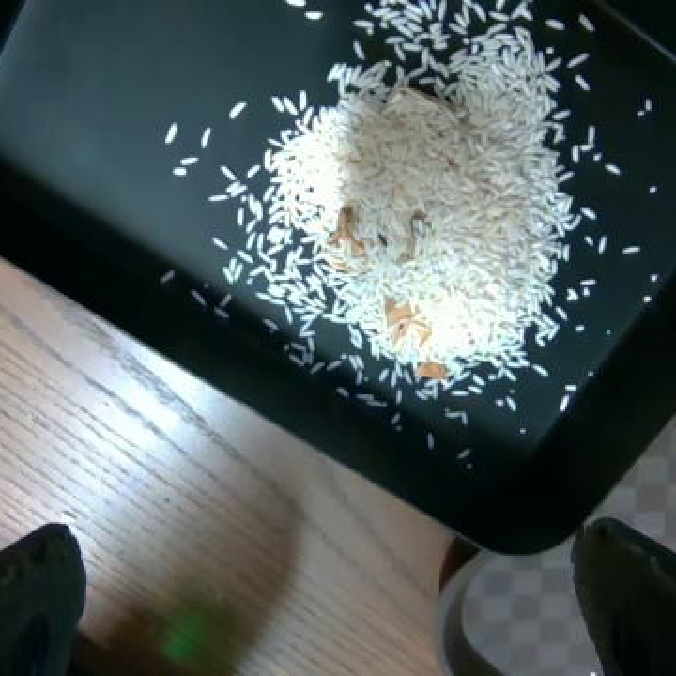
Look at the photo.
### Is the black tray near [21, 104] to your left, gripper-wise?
Yes

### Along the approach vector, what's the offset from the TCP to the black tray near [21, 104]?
161 millimetres

